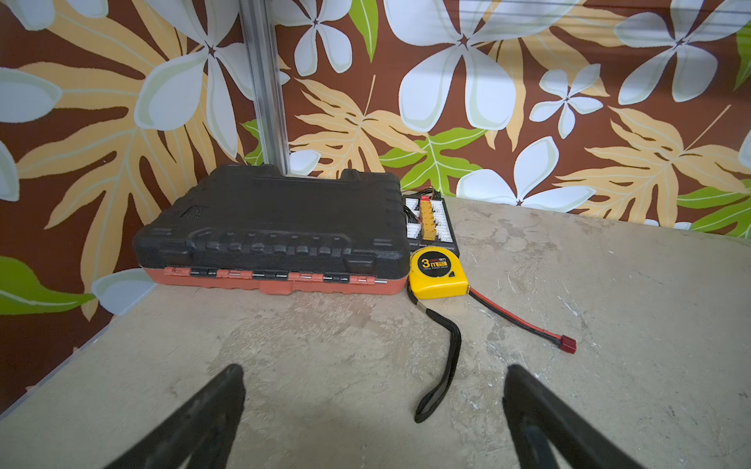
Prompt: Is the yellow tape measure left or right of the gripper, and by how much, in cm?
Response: 6.8 centimetres right

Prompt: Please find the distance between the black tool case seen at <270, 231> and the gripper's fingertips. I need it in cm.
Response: 19.8 centimetres

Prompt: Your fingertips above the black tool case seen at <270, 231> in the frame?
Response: no

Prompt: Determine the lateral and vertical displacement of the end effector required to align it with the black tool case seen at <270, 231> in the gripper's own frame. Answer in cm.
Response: 9.9 centimetres left / 2.8 centimetres down

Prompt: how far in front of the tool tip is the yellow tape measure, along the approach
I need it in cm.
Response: 16.5 centimetres

